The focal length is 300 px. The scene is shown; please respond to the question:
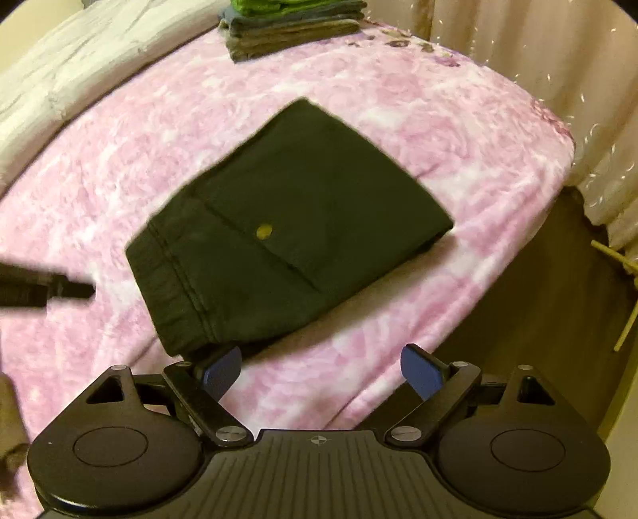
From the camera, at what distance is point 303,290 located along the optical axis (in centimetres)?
22.7

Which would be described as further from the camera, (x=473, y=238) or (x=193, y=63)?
(x=193, y=63)

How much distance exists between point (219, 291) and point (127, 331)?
0.17 m

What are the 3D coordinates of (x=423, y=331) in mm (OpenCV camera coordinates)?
(96, 49, 261)

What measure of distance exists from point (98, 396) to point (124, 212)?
1.343 feet

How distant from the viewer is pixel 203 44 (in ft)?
1.91

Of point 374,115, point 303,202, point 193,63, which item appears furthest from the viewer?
point 193,63

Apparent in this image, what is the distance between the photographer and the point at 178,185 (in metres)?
0.38

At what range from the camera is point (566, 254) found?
85.3 cm

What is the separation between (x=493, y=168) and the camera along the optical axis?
32.1 cm

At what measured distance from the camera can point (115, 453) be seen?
0.04 meters

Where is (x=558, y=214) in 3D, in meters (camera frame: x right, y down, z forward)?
(0.979, -0.262, 0.909)

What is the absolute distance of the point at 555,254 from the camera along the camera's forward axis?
33.71 inches

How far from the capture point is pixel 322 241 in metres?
0.24

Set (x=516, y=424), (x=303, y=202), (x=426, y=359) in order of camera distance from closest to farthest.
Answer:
(x=516, y=424)
(x=426, y=359)
(x=303, y=202)

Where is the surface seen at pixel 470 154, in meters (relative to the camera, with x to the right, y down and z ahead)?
(0.199, -0.162, 0.333)

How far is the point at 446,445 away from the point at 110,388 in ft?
0.31

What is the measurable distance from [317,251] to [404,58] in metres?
0.48

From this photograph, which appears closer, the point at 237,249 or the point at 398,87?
the point at 237,249

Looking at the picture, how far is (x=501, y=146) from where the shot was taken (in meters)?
0.34

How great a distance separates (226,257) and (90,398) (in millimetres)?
190

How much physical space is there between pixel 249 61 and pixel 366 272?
1.843 feet

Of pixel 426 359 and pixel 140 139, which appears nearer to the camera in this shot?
pixel 426 359
